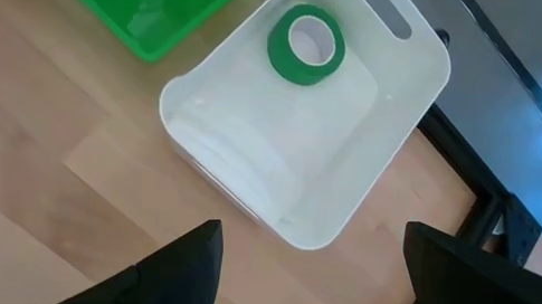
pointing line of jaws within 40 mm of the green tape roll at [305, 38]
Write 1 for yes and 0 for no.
0

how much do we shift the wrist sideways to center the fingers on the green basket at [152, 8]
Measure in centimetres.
Close to 11.0 cm left.

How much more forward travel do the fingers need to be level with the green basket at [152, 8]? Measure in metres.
0.205 m.

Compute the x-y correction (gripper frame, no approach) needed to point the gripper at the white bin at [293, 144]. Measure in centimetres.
It's 0.2 cm left and 2.9 cm down in the gripper's frame.

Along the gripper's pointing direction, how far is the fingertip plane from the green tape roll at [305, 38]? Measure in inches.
Around 8.8 in forward.

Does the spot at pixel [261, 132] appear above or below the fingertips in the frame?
In the frame, the spot at pixel [261, 132] is above the fingertips.

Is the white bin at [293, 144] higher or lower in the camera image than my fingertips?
In the camera image, the white bin at [293, 144] appears higher than the fingertips.

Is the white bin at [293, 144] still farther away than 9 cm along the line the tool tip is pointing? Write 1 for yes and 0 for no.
1

